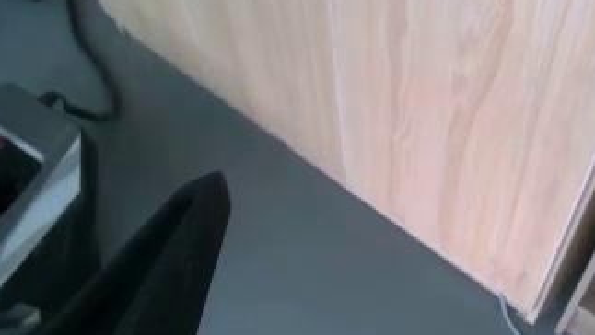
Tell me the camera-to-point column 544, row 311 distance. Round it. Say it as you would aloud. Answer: one hundred seven centimetres
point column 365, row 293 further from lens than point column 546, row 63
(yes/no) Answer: yes
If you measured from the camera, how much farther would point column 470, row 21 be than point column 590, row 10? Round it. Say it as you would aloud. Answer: twelve centimetres
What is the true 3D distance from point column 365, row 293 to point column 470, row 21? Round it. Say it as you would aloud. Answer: sixty-one centimetres
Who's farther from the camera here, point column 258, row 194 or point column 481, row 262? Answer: point column 258, row 194
